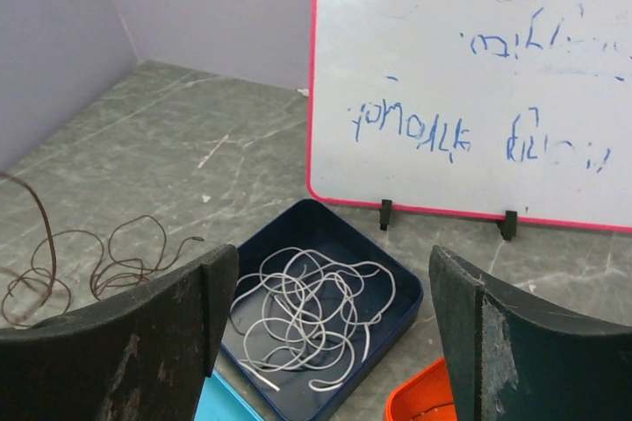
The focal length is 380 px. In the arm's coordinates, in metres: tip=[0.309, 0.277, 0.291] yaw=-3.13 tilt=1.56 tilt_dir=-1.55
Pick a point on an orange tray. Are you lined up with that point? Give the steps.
Orange tray: at (420, 403)
Where the gripper would land, going straight down: (347, 412)
Error right in the picture ≈ 0.069 m
Error up in the picture ≈ 0.004 m
Picture right, in the arm's axes = (cos(yaw), sin(yaw)) = (cos(-3.13), sin(-3.13)) = (-1.000, -0.012)
Picture up, in the arm's axes = (-sin(yaw), cos(yaw)) = (0.012, -1.000)
Move = error right * picture right + error up * picture up = 0.069 * (-1.000, -0.012) + 0.004 * (0.012, -1.000) = (-0.069, -0.005) m
New position = tip + move = (0.309, 0.277) + (-0.069, -0.005) = (0.240, 0.272) m
Length of the move = sqrt((-0.069)^2 + (-0.005)^2) = 0.069 m
Lined up (within 0.02 m)? 0.069 >= 0.02, so no
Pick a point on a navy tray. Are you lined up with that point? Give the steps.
Navy tray: at (307, 227)
Where the gripper would land, going straight down: (347, 412)
Error right in the picture ≈ -0.053 m
Error up in the picture ≈ 0.214 m
Picture right, in the arm's axes = (cos(yaw), sin(yaw)) = (cos(-3.13), sin(-3.13)) = (-1.000, -0.012)
Picture up, in the arm's axes = (-sin(yaw), cos(yaw)) = (0.012, -1.000)
Move = error right * picture right + error up * picture up = -0.053 * (-1.000, -0.012) + 0.214 * (0.012, -1.000) = (0.056, -0.213) m
New position = tip + move = (0.309, 0.277) + (0.056, -0.213) = (0.365, 0.064) m
Length of the move = sqrt(0.056^2 + (-0.213)^2) = 0.220 m
Lined up (within 0.02 m)? 0.220 >= 0.02, so no
